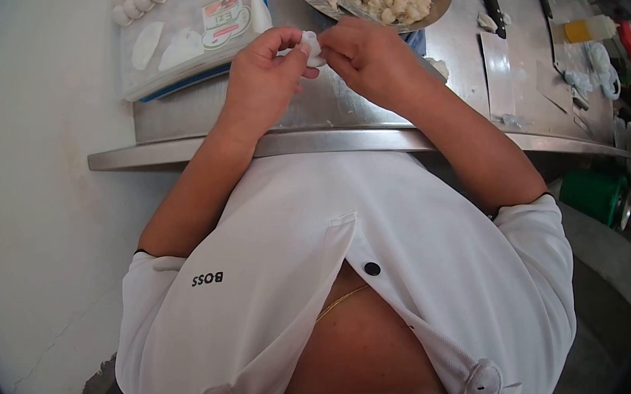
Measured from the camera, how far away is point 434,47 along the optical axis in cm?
36.1

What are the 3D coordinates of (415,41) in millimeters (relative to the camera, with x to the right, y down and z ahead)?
(190, -280, 350)

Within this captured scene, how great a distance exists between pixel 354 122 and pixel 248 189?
0.25m

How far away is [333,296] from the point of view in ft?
0.51

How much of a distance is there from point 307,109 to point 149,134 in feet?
1.15

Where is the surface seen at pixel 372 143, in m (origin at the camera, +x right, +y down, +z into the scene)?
(0.068, -0.062, 0.275)

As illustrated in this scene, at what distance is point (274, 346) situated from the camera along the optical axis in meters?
0.11

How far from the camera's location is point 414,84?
196 mm

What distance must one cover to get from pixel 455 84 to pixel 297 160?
14.72 inches

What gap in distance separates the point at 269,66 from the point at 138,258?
0.28 m

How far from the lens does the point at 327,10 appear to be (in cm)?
29.2

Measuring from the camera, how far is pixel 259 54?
193mm

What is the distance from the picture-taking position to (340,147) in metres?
0.27

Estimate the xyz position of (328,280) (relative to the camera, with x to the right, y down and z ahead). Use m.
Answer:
(0.008, 0.050, 0.139)

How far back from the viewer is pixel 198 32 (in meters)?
0.28

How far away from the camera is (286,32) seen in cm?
20.3
